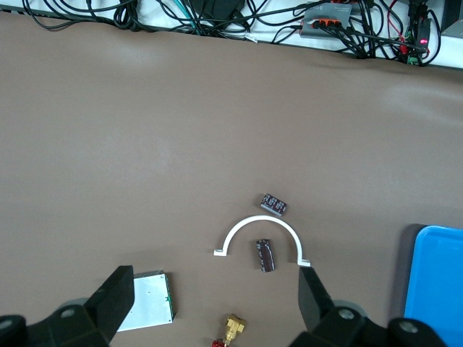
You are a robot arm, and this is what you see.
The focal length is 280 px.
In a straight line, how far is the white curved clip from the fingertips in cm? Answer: roughly 43.7 centimetres
